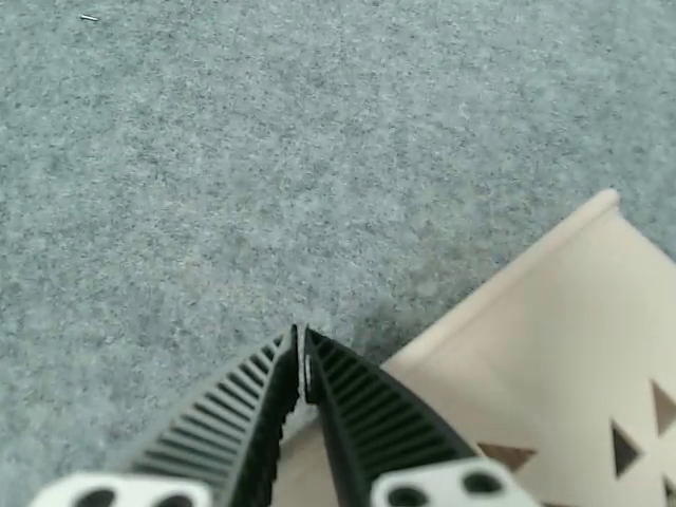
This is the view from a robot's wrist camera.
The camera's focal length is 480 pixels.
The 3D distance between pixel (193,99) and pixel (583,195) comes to 6.7 inches.
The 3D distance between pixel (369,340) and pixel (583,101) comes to 6.0 inches.
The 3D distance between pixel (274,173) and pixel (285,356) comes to 4.0 inches.
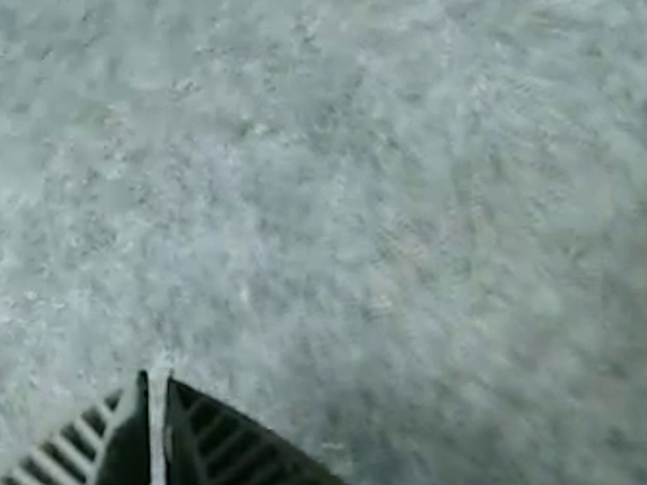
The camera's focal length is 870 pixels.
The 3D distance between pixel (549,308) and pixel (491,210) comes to 0.8 inches.
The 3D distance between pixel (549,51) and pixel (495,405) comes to 2.8 inches.
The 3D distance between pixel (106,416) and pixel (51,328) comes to 1.9 inches.
